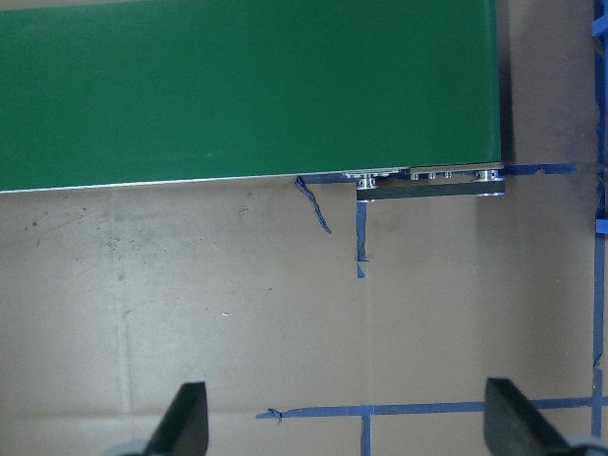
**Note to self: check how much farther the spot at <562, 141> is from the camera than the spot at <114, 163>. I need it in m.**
0.06 m

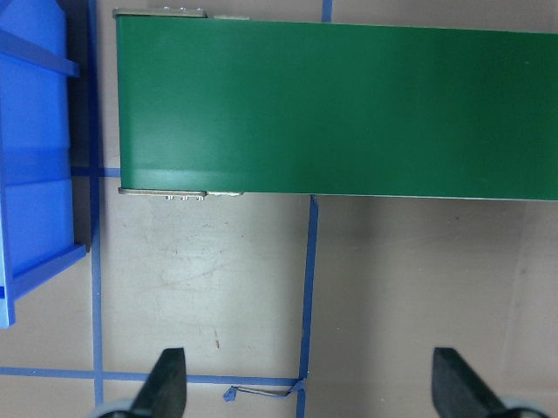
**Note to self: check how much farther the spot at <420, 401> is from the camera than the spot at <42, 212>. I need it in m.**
0.11 m

